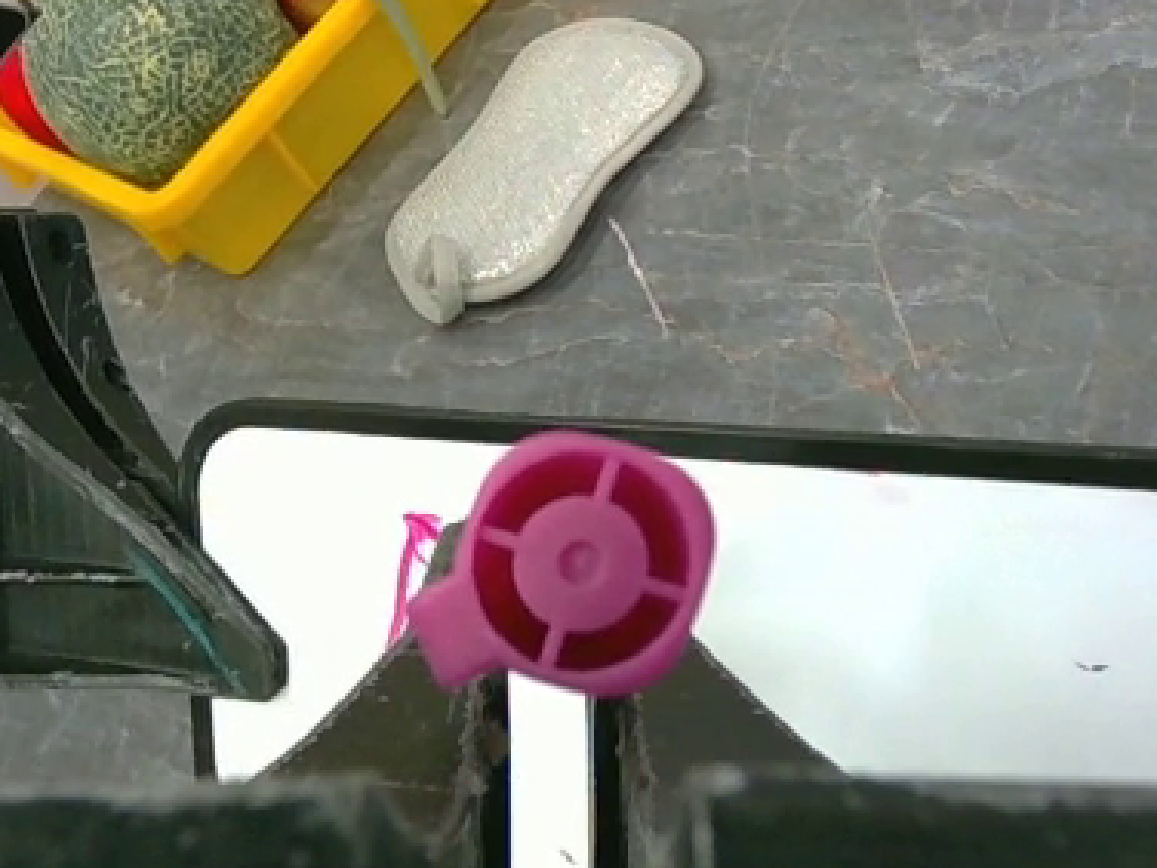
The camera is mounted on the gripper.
(1) Tell me: the whiteboard at (943, 629) or the magenta-capped marker at (573, 586), which is nearer the camera?
Solution: Closer: the magenta-capped marker
(2) Quick check: width of the magenta-capped marker at (573, 586), in inches?
Solution: About 0.7 inches, judging by the image.
